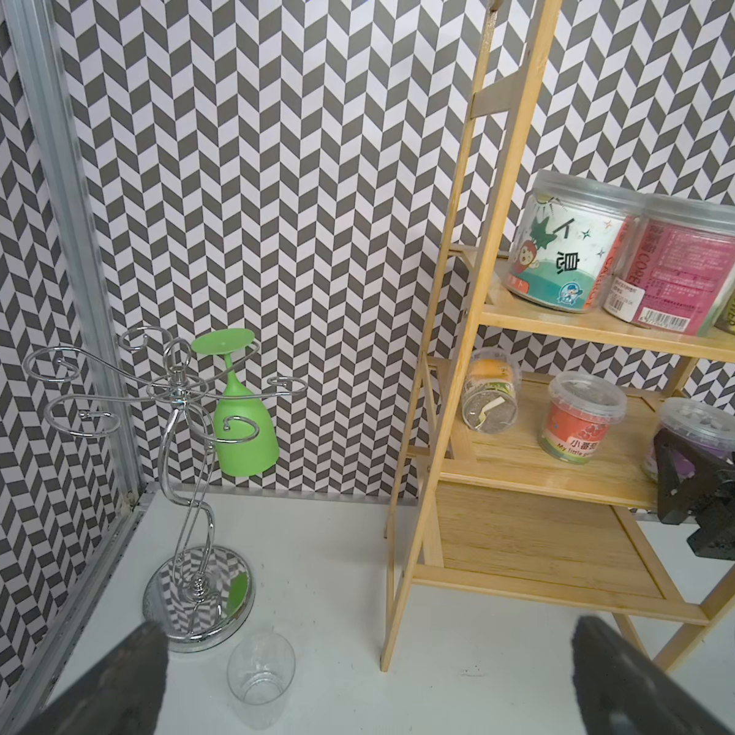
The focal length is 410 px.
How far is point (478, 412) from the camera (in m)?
0.419
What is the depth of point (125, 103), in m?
0.495
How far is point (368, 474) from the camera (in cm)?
76.5
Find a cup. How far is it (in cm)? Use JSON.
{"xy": [263, 662], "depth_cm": 50.9}
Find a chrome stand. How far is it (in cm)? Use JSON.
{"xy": [201, 590], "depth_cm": 56.9}
